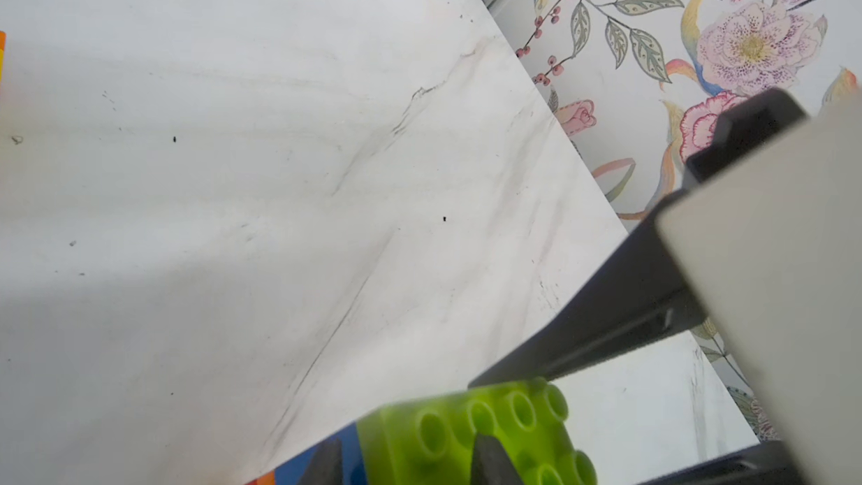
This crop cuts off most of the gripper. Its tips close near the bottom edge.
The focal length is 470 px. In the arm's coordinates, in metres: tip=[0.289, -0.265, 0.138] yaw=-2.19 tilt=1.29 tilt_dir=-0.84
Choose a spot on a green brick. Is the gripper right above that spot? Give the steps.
Green brick: at (417, 437)
Where the gripper would land: (409, 467)
Error right in the image ≈ -0.004 m
Error up in the image ≈ 0.002 m
Image right, in the arm's axes = (cos(yaw), sin(yaw)) = (cos(-2.19), sin(-2.19)) = (-0.580, -0.814)
Image up, in the arm's axes = (-sin(yaw), cos(yaw)) = (0.814, -0.580)
Move = error right × image right + error up × image up = -0.004 × (-0.580, -0.814) + 0.002 × (0.814, -0.580) = (0.004, 0.002) m
Target = tip + move = (0.289, -0.265) + (0.004, 0.002) = (0.293, -0.263) m
Length of the move = √(0.004² + 0.002²) = 0.004 m
Lined up (within 0.02 m)? 0.004 < 0.02, so yes
